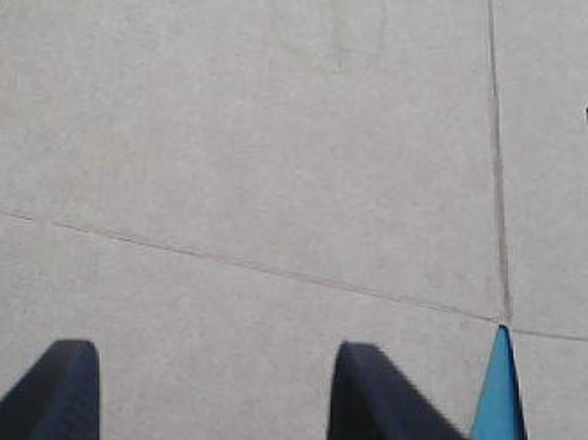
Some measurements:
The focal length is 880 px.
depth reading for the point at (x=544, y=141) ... 32 centimeters
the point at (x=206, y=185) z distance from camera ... 30 centimeters
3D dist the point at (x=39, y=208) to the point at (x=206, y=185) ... 6 centimeters
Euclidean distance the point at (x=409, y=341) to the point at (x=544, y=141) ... 9 centimeters
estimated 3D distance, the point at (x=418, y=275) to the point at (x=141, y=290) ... 9 centimeters
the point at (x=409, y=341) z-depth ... 28 centimeters
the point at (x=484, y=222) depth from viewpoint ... 30 centimeters
